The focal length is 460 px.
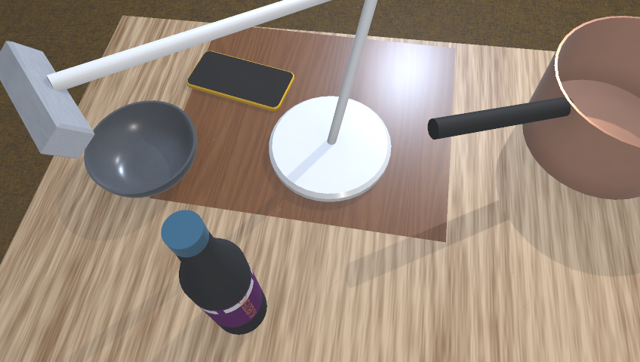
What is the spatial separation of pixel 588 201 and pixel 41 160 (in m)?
1.746

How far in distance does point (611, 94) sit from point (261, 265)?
0.539m

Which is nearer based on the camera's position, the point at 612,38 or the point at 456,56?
the point at 612,38

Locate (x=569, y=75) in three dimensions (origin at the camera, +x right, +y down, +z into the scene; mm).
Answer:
(354, -149, 659)

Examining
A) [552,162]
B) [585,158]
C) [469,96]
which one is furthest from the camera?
[469,96]

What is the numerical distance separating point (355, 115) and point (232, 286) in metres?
0.323

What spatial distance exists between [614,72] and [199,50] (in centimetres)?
60.5

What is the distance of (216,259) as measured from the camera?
366 millimetres

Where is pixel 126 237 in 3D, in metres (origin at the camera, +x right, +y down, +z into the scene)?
(-0.240, 0.070, 0.577)

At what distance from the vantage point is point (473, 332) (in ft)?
1.675

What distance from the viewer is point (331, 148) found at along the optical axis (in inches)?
23.97

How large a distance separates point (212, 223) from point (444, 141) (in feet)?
1.069

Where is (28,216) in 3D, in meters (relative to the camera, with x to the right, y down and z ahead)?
(-0.373, 0.046, 0.595)

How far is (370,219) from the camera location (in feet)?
1.897

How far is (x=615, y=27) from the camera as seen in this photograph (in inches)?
23.10

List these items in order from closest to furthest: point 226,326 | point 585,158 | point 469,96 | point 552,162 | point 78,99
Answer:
point 226,326
point 585,158
point 552,162
point 469,96
point 78,99

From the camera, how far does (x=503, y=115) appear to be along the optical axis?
49.0cm

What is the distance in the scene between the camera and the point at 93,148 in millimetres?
596

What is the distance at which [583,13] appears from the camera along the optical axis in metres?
1.960

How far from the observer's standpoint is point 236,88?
675 millimetres

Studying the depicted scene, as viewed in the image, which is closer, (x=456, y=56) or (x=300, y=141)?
(x=300, y=141)

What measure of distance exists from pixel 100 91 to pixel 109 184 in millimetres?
184

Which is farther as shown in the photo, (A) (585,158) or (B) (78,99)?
(B) (78,99)
